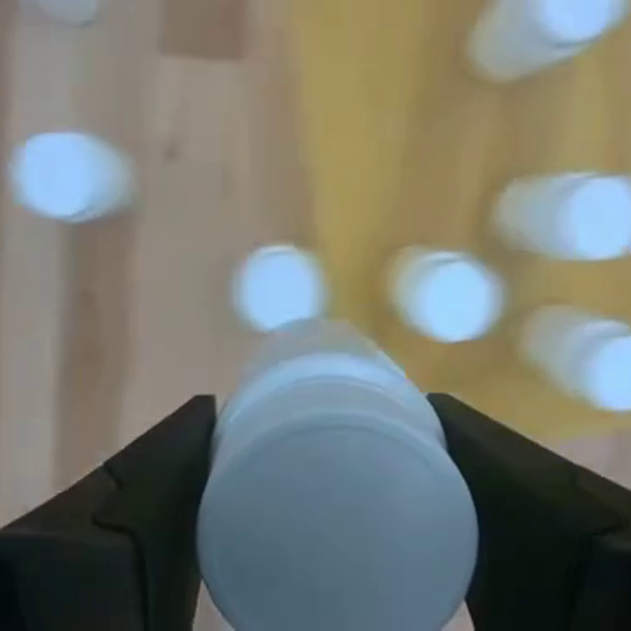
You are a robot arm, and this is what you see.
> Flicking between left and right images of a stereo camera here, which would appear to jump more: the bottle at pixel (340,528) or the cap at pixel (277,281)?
the bottle
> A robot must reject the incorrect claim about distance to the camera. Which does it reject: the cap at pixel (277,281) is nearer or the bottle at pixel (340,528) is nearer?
the cap is nearer
